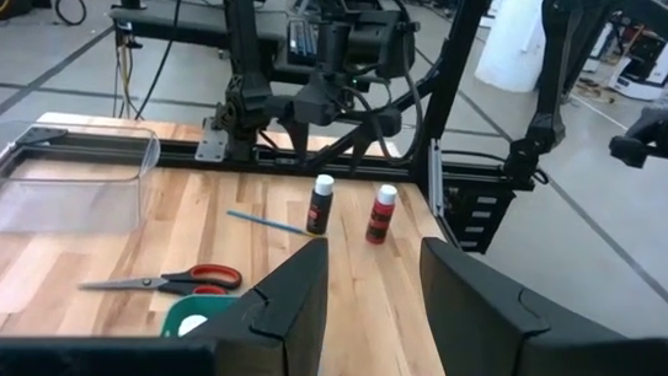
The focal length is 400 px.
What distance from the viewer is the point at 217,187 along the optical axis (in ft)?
2.346

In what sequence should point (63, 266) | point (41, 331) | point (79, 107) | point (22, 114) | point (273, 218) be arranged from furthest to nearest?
point (79, 107)
point (22, 114)
point (273, 218)
point (63, 266)
point (41, 331)

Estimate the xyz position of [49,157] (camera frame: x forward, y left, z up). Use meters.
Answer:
(0.700, 0.499, 0.053)

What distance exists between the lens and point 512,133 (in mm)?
3342

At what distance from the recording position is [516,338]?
0.060 m

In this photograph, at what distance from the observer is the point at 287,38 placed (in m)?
1.241

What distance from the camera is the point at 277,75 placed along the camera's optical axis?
1153 mm

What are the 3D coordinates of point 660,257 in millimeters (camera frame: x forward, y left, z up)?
(2266, -1897, -405)

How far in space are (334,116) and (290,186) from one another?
0.276 metres

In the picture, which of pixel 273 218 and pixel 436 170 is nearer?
pixel 273 218

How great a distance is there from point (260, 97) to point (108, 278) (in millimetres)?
358

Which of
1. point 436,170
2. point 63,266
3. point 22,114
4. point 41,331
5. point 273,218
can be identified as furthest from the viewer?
point 22,114

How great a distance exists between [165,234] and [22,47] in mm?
3935

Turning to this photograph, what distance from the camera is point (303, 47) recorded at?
1.197 metres

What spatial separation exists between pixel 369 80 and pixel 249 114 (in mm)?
263

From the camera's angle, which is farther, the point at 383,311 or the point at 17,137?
the point at 17,137

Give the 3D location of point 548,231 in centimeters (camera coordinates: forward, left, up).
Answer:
(230.2, -125.3, -25.6)

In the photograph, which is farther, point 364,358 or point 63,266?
point 63,266

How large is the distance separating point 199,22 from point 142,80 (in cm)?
227.0

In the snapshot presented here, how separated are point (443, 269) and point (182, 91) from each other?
3.326 metres

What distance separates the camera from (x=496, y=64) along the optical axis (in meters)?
4.126

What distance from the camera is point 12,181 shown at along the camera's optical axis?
51.7 cm

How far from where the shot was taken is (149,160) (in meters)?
0.591
